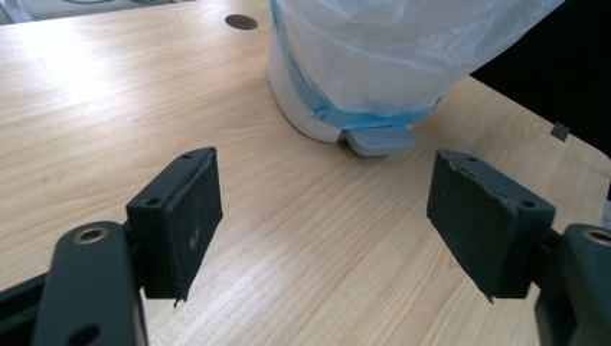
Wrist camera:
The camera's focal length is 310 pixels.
line length point (427, 242) to the translucent white plastic bag liner located at (402, 49):
162 millimeters
range delta the translucent white plastic bag liner located at (402, 49) minus point (518, 251):
148 millimeters
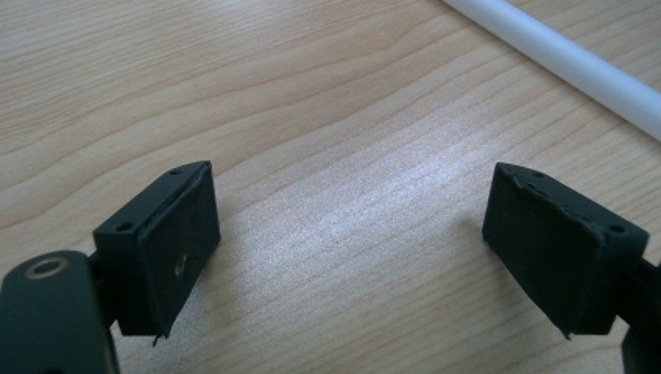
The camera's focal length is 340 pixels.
line length point (552, 97) to the white stick located at (576, 63):
15 millimeters
